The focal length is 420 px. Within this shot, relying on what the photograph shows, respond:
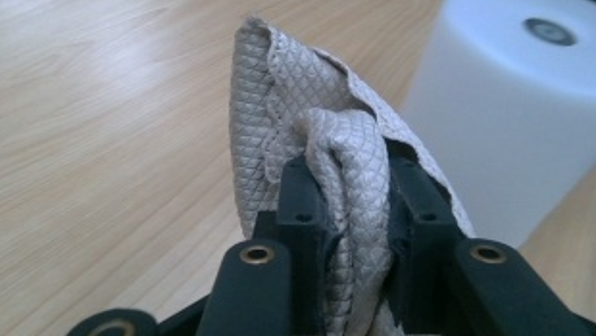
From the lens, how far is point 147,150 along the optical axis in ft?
0.81

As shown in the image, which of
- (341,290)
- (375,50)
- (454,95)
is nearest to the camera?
(341,290)

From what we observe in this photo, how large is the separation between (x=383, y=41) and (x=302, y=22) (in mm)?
72

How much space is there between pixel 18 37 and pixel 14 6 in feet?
0.14

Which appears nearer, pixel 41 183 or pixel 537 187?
pixel 537 187

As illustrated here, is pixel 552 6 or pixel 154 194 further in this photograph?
pixel 154 194

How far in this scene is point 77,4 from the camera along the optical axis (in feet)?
1.12

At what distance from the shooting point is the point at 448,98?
159 millimetres

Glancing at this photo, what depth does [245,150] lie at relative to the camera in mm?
118

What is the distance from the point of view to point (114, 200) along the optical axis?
22.3 centimetres

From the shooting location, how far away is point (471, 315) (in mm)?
61

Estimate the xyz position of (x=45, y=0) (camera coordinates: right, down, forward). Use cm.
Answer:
(-20.4, -13.6, 33.9)

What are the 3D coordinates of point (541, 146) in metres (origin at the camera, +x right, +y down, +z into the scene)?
(0.087, -0.008, 0.146)

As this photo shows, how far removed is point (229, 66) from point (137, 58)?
0.218 feet

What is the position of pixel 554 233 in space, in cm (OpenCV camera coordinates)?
(15.2, 3.9, 24.2)

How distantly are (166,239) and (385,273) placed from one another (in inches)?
6.04

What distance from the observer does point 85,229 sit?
0.21m

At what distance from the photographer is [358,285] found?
3.32 inches

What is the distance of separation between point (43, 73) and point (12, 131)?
0.06m

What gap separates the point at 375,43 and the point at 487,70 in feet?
0.74

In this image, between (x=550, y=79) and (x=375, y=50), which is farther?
(x=375, y=50)

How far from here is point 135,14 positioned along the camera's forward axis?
340 millimetres

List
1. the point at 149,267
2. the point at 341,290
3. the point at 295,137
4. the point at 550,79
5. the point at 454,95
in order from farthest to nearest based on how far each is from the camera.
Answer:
the point at 149,267 > the point at 454,95 > the point at 550,79 > the point at 295,137 > the point at 341,290
